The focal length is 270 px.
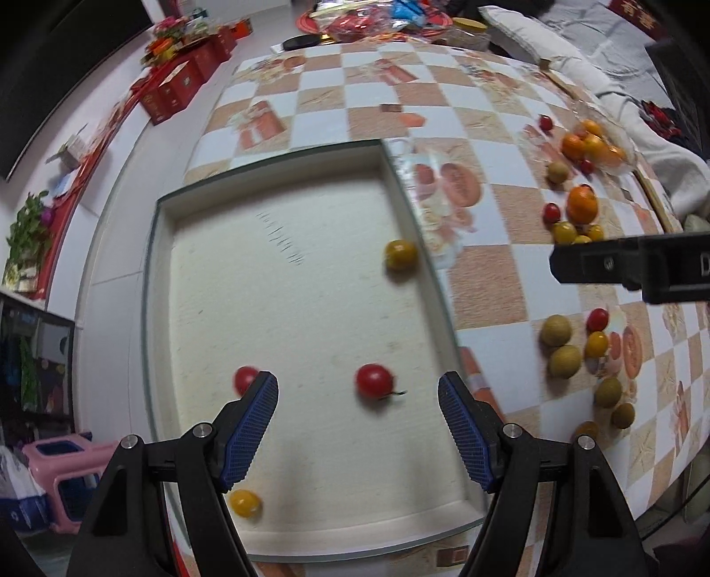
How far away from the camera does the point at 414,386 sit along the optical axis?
17.3cm

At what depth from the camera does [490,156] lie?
0.759 ft

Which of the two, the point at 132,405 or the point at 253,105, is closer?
the point at 253,105

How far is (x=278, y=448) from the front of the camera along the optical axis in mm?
163

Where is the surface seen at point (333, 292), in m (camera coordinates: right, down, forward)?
(-0.017, -0.008, 0.192)

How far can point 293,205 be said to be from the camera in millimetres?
214

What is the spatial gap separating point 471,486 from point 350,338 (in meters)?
0.14

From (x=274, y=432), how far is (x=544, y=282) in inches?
9.42

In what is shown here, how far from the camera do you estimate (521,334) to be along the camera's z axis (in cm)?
18.1

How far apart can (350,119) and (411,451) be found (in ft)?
1.05

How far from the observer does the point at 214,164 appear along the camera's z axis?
24.2cm

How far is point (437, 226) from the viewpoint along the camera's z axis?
21.0 centimetres

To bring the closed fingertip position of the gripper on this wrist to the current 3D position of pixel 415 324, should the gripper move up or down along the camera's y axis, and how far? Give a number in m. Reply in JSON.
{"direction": "up", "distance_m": 0.020}

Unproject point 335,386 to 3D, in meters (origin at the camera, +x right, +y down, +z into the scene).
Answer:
(-0.015, 0.055, 0.174)

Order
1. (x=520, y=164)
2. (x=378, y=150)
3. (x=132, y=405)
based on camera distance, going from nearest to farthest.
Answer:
(x=378, y=150)
(x=520, y=164)
(x=132, y=405)

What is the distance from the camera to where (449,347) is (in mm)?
165

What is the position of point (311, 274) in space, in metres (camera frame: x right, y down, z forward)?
(-0.033, -0.020, 0.196)

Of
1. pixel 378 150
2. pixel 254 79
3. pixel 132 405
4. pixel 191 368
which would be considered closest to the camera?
pixel 191 368

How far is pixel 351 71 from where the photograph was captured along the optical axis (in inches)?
11.54

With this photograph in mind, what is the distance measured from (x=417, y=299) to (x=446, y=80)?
0.34 m

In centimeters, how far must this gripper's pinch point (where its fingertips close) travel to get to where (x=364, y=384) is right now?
3.1

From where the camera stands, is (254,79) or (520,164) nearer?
(520,164)

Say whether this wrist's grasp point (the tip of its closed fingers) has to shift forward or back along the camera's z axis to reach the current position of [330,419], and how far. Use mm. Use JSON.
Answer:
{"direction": "forward", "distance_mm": 37}

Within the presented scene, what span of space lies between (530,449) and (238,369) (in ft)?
0.59

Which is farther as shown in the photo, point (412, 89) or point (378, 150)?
point (412, 89)

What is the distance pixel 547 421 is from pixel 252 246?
0.27 m

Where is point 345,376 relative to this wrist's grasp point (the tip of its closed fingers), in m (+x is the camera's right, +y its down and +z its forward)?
(-0.008, 0.013, 0.045)
